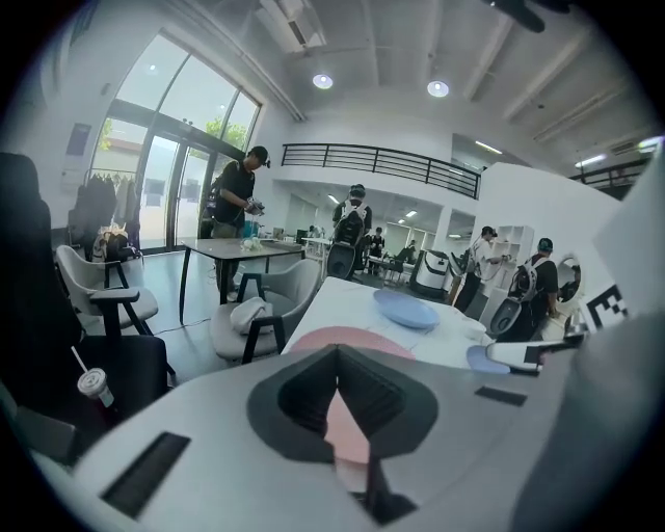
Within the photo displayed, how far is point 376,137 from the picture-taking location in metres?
3.686

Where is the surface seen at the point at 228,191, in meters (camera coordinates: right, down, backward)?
(-1.072, -0.765, -1.312)

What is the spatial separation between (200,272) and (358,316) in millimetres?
2894

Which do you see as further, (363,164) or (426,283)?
(363,164)

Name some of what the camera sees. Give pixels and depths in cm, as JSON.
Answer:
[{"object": "pink plate", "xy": [381, 340], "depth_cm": 30.3}]

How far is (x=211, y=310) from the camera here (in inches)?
57.52

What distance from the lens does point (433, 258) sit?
3.090 meters

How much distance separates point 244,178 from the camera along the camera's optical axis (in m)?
1.431

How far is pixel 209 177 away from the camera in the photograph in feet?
9.201

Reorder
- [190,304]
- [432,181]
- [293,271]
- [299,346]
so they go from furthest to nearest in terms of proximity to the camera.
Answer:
[432,181] → [190,304] → [293,271] → [299,346]

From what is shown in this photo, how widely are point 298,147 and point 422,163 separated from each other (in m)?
3.851

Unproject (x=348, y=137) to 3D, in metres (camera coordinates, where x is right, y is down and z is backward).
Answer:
(0.431, -3.902, -3.896)

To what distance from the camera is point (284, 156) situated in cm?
449.0

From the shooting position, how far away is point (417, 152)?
11.434 ft

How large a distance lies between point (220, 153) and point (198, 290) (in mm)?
3412

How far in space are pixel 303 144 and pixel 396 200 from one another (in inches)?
135.56

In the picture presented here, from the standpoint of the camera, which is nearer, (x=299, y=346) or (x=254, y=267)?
(x=299, y=346)

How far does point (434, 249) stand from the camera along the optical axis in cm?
368.2
